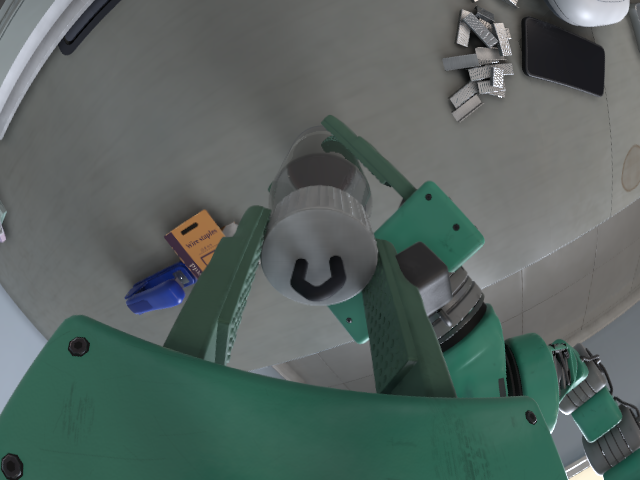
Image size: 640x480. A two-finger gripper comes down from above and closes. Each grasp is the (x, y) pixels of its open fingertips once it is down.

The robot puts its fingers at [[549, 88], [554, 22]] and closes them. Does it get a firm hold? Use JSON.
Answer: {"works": true}

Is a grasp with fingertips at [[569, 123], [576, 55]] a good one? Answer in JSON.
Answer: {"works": false, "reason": "finger_hits_object"}

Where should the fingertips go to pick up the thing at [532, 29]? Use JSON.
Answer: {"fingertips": [[565, 24], [565, 94]]}

